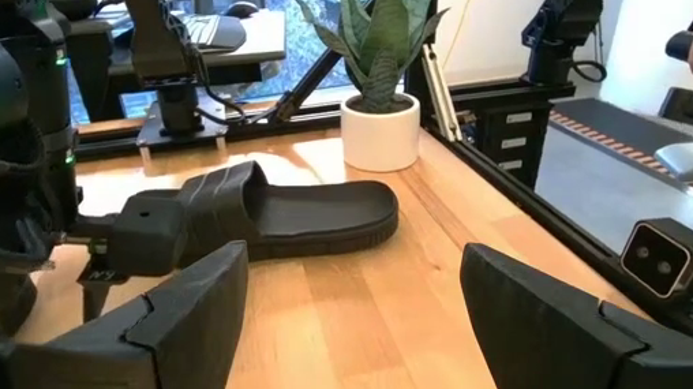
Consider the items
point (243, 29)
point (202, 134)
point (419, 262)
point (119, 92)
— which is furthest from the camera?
point (243, 29)

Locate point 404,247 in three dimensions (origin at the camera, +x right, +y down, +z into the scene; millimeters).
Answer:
(53, 49, 415)

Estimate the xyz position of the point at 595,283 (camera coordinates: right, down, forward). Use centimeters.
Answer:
(20.0, 7.1, 37.0)

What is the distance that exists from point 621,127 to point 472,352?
311.4 cm

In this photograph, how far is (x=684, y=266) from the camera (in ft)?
1.033

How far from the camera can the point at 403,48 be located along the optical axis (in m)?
0.491

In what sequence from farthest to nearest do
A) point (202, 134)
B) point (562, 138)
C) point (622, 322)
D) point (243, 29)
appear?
point (562, 138), point (243, 29), point (202, 134), point (622, 322)

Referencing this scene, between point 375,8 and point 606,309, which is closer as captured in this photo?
point 606,309

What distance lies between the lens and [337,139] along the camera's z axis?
64.4 cm

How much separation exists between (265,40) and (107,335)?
1021mm

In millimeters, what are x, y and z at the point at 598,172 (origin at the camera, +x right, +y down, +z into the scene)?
(1288, -114, 2353)

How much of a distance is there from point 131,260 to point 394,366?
0.608 feet

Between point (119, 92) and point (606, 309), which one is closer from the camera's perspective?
point (606, 309)

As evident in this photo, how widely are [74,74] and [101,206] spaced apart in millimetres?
519

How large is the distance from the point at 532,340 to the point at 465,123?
2.273ft

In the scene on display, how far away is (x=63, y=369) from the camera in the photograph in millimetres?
40

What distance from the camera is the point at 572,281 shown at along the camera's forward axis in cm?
37.2

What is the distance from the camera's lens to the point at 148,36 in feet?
1.708

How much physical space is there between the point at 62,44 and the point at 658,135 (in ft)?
10.689

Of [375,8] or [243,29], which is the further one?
[243,29]

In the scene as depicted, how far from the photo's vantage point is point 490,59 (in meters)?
3.182

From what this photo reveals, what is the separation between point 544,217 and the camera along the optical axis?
1.467 ft

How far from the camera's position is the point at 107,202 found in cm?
49.8
